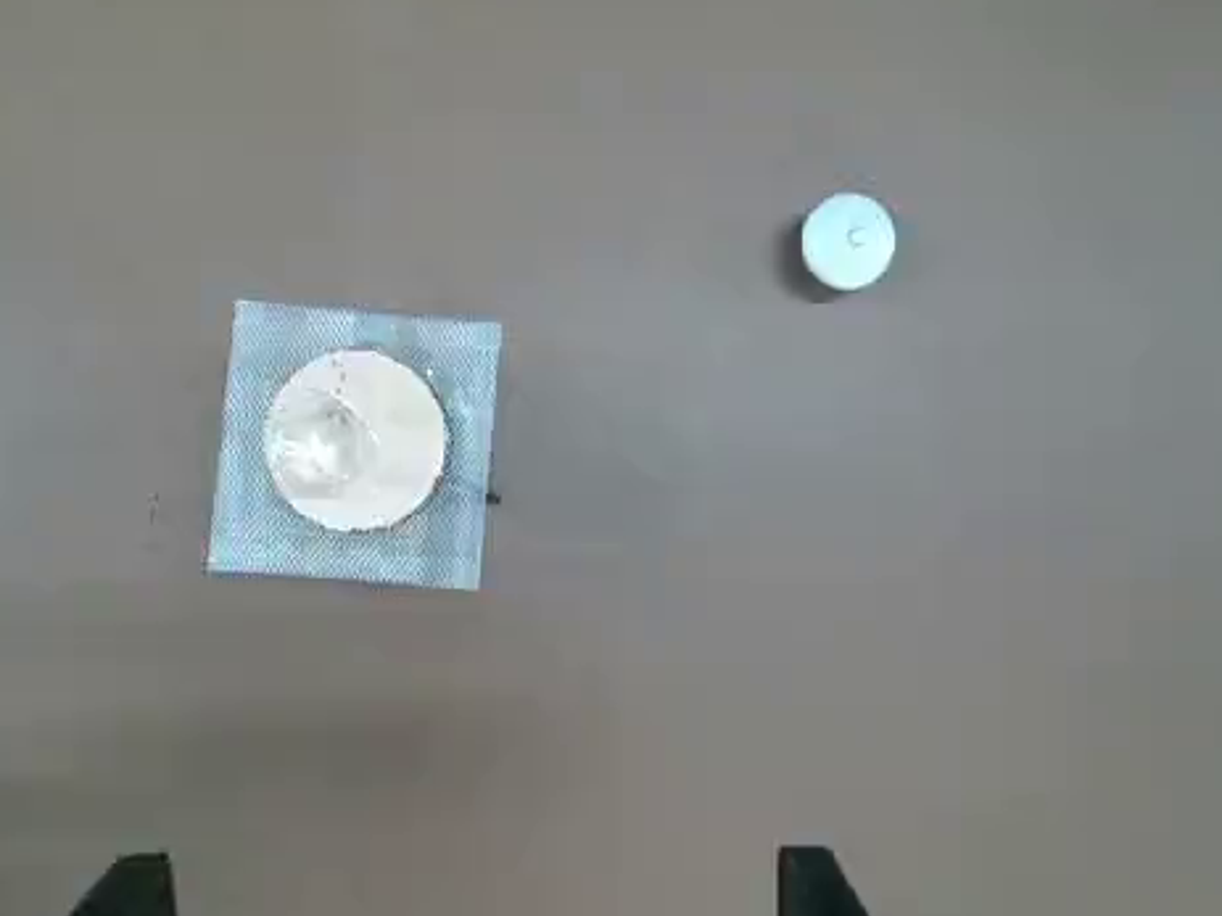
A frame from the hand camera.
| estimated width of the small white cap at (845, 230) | 5.0 cm |
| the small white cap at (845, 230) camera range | 57.0 cm |
